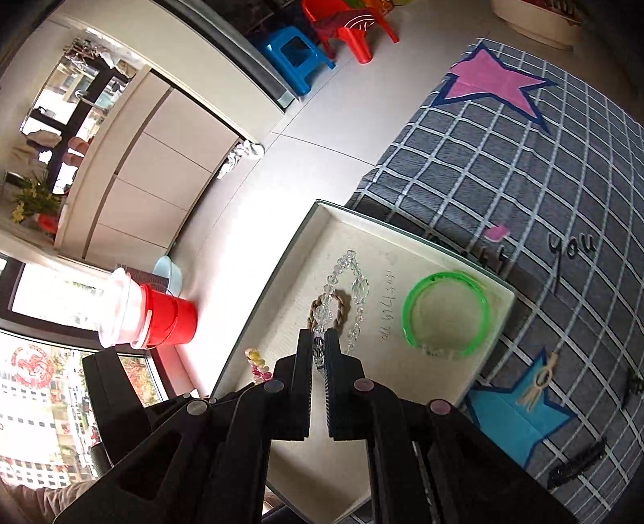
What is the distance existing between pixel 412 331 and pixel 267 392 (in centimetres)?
16.2

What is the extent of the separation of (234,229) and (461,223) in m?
1.189

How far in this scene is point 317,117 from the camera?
119.1 cm

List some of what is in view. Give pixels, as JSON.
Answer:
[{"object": "grey checked cloth", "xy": [545, 180]}, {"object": "blue star", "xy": [521, 412]}, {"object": "clear bead bracelet", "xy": [343, 294]}]

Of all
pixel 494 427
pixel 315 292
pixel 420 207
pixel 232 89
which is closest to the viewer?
pixel 494 427

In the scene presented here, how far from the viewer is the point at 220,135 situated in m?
1.278

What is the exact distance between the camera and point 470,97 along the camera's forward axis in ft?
0.763

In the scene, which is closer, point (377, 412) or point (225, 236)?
point (377, 412)

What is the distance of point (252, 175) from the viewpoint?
129.4cm

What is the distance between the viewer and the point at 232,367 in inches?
10.08

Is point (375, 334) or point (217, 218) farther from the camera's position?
point (217, 218)

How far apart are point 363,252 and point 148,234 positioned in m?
1.527

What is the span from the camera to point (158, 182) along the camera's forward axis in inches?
45.88

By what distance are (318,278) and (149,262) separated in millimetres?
1590

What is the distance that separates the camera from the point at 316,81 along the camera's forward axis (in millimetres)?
1318

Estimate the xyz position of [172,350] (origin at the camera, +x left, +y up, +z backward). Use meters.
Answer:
(0.885, -0.513, -1.223)

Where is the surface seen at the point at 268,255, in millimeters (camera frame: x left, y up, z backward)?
(235, 31, -1075)

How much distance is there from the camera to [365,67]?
1157mm
